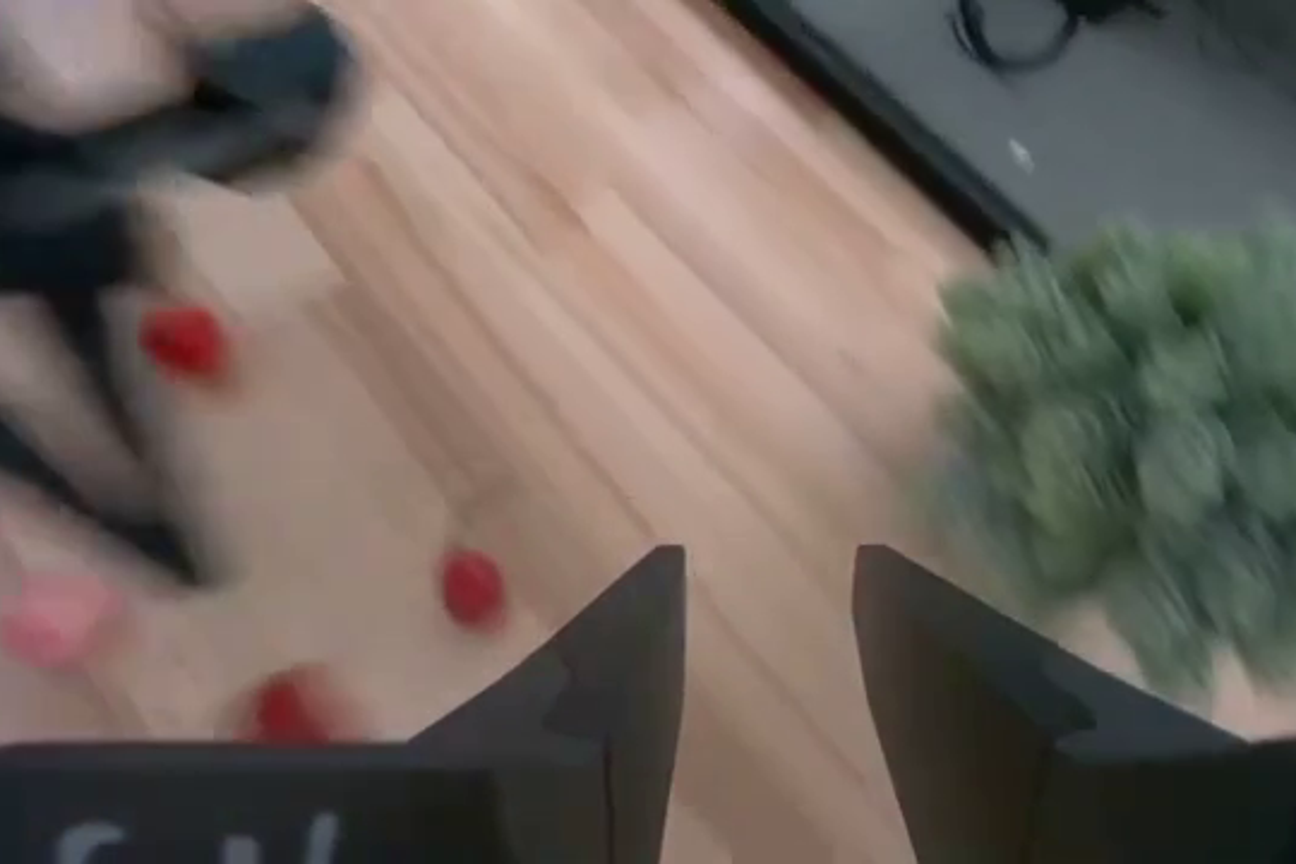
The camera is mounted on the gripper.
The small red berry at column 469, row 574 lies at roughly 25cm from the camera.
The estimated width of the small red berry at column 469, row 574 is 2cm.
